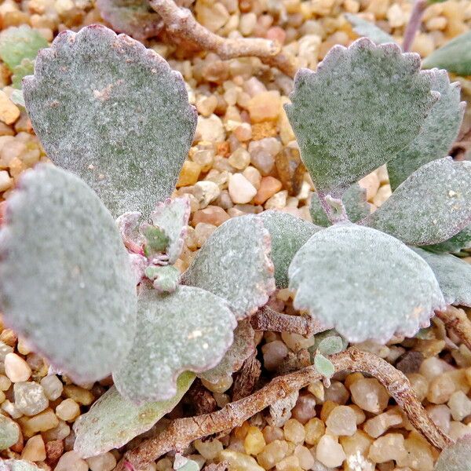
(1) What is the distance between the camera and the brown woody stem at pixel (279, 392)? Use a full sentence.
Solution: The estimated depth of the brown woody stem at pixel (279, 392) from the camera is 18.6 cm.
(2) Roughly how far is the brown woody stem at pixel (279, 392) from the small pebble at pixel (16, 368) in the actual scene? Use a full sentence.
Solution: The segment joining the brown woody stem at pixel (279, 392) and the small pebble at pixel (16, 368) has a length of 5.3 cm.
